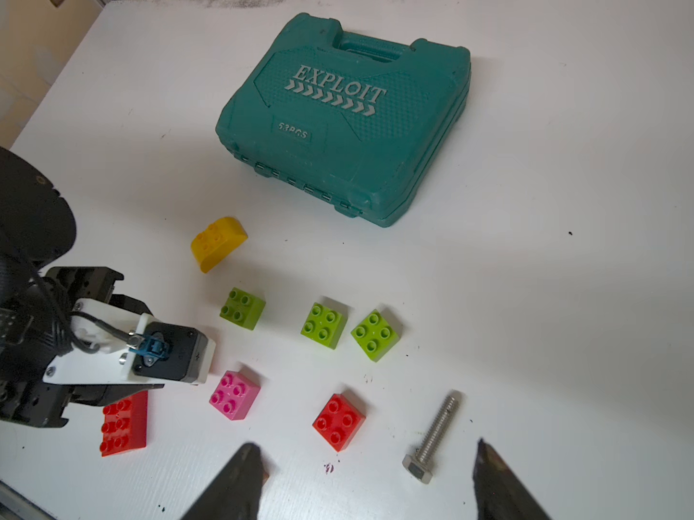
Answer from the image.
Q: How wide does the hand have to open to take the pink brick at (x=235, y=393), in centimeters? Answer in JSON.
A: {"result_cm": 3.8}
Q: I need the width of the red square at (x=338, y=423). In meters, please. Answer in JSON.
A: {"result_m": 0.033}
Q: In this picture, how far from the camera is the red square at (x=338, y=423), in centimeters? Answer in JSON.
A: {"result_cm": 27.6}
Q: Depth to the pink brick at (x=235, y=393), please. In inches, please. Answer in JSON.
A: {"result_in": 11.9}
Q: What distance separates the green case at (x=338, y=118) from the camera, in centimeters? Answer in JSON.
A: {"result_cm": 33.5}
